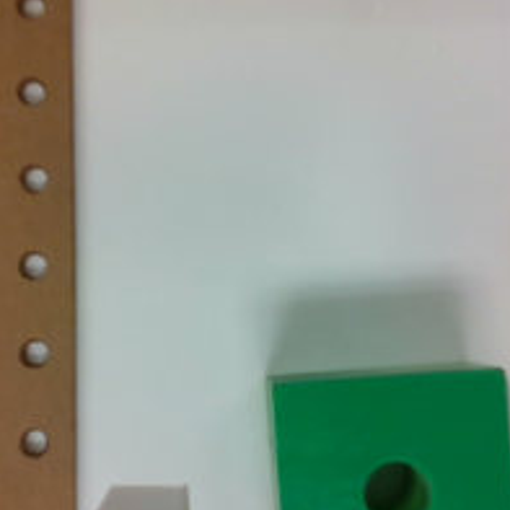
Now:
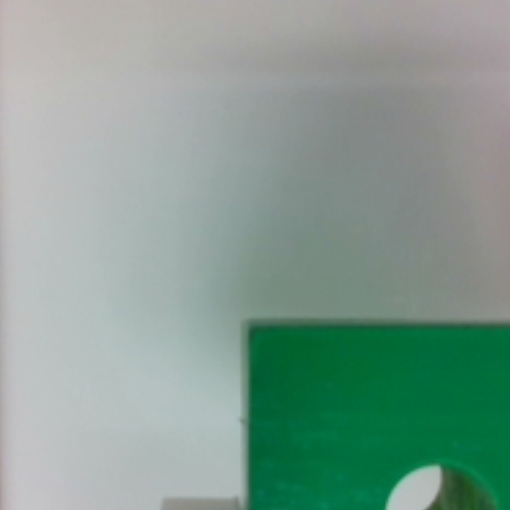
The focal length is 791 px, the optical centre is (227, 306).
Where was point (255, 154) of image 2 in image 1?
[300, 254]
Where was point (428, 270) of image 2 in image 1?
[451, 350]
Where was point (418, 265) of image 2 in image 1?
[442, 345]
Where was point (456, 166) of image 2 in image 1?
[473, 261]
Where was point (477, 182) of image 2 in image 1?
[491, 274]
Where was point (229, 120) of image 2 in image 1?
[278, 226]
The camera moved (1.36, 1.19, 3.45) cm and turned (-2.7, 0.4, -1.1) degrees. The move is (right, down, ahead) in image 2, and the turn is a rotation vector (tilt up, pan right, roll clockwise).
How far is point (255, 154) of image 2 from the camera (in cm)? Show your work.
Match in image 1: (300, 254)
Lens distortion: small
Corrected for the turn = (300, 254) rotated by (2.7, -0.4, 1.1) degrees = (296, 218)
Disparity in y = 218 - 154 = 64 px
Pixels from centre = 218 - 306 = -88 px
Depth = (focal length * move down - pixels from centre * move ahead) / disparity = (791 * 1.19 - (-88) * 3.45) / 64 = (941.29 - (-303.6)) / 64 = 1244.89 / 64 = 19.5 cm
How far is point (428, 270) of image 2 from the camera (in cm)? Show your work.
Match in image 1: (451, 350)
Lens distortion: small
Corrected for the turn = (451, 350) rotated by (2.7, -0.4, 1.1) degrees = (444, 317)
Disparity in y = 317 - 270 = 47 px
Pixels from centre = 317 - 306 = 11 px
Depth = (focal length * move down - pixels from centre * move ahead) / disparity = (791 * 1.19 - 11 * 3.45) / 47 = (941.29 - 37.95) / 47 = 903.34 / 47 = 19.2 cm
